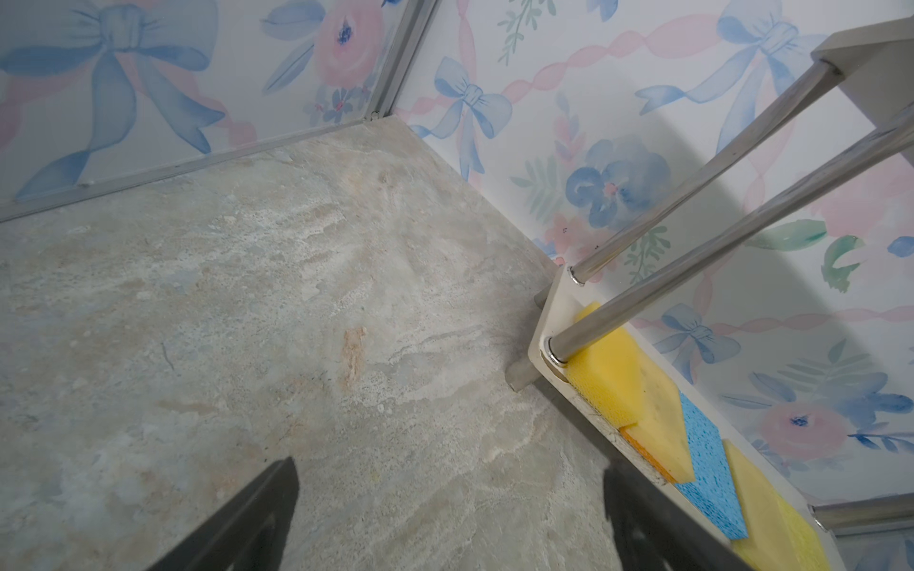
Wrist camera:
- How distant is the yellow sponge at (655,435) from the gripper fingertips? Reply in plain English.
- 27.7 cm from the fingertips.
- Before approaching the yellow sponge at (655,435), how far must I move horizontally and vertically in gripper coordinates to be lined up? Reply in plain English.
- The gripper should go 18.8 cm right and 14.8 cm down.
